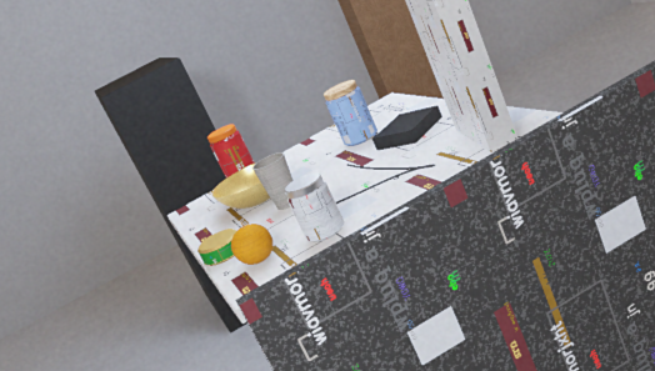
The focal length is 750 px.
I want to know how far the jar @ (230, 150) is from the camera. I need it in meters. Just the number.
1.73
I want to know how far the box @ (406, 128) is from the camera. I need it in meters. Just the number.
1.58
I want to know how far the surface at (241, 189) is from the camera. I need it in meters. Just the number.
1.72
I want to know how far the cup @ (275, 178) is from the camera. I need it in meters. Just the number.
1.50
